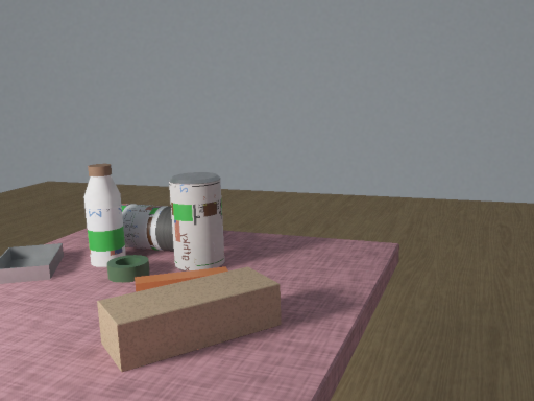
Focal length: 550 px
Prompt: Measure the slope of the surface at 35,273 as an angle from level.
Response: Approximately 90°

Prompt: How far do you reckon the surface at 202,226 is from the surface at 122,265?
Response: Approximately 11cm

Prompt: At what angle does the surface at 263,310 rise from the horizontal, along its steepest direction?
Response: Approximately 90°

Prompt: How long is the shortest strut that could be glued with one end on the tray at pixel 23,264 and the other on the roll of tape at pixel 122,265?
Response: Approximately 7cm

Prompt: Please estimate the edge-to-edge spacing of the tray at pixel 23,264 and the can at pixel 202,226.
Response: Approximately 16cm

